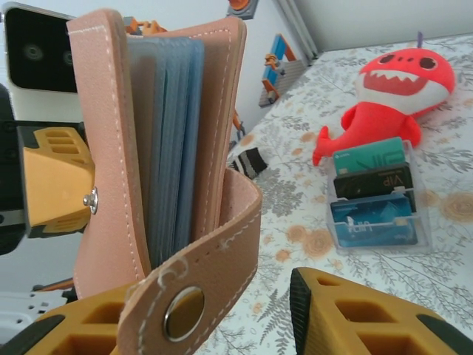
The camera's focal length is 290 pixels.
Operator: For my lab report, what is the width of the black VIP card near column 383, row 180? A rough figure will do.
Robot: Looks like 31 mm.
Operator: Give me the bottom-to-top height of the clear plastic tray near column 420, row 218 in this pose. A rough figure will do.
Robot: I'd say 45 mm.
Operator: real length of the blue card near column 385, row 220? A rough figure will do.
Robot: My estimate is 85 mm.
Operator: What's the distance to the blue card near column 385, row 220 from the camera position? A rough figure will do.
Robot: 333 mm from the camera.
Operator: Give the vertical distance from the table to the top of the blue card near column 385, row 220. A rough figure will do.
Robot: Its top is 50 mm up.
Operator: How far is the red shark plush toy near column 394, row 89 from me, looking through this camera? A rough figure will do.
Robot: Somewhere near 403 mm.
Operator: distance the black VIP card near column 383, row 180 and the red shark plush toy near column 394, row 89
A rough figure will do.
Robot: Just about 146 mm.
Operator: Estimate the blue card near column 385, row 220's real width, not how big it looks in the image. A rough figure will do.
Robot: About 59 mm across.
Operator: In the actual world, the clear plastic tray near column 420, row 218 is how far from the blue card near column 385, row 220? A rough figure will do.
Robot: roughly 36 mm
